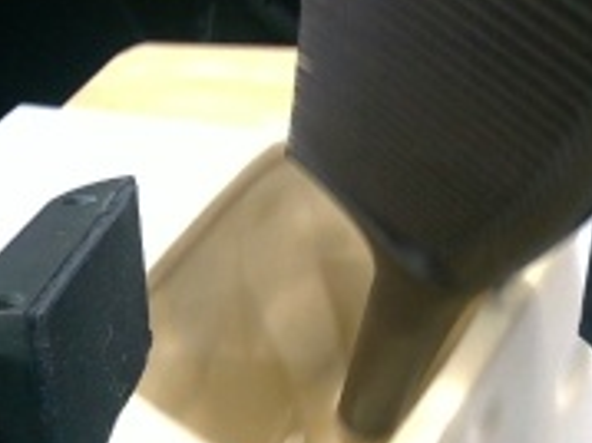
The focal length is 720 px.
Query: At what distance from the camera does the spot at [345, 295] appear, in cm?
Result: The camera is 20.4 cm from the spot at [345, 295].
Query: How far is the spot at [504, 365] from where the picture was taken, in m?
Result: I'd estimate 0.115 m.
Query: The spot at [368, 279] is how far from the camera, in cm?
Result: Estimated at 20.2 cm.
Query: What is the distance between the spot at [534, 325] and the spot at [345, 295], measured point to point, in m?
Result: Somewhere around 0.089 m.
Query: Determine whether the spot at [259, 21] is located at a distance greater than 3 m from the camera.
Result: No.
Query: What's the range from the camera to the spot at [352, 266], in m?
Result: It's roughly 0.201 m from the lens.
